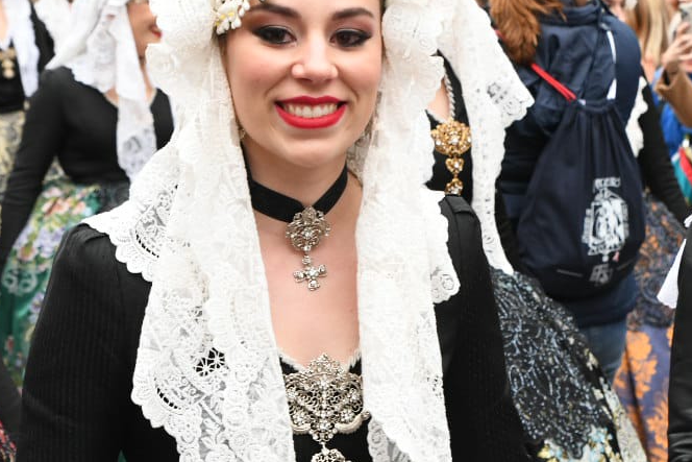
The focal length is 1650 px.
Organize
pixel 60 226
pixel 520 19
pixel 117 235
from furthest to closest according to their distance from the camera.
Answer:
pixel 60 226 → pixel 520 19 → pixel 117 235

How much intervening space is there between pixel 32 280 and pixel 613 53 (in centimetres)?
270

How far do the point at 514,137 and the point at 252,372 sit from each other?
123 inches

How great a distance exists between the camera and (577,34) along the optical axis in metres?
5.39

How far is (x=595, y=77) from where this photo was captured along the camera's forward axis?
17.6 ft

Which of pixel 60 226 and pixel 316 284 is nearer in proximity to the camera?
pixel 316 284

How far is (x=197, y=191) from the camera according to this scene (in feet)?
8.18

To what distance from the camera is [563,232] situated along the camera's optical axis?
5.28m

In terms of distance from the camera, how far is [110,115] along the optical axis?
6.85 meters

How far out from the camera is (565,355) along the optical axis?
4.78 meters

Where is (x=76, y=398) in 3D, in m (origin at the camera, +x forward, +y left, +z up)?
(2.47, 0.39, -0.24)

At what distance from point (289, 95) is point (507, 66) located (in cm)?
253

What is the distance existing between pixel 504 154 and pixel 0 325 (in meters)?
2.65

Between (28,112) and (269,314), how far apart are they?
14.8 feet

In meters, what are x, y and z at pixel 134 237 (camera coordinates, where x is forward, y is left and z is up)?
(2.52, 0.31, -0.01)

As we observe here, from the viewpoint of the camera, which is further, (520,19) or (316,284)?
(520,19)

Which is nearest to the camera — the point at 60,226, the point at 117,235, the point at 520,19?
the point at 117,235

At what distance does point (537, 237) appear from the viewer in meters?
5.31

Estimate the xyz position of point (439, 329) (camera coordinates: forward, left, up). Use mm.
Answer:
(2676, -151, -158)

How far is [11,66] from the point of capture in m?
8.77

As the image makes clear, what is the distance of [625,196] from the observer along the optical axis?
5.37 m

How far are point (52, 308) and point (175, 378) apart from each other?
22 centimetres
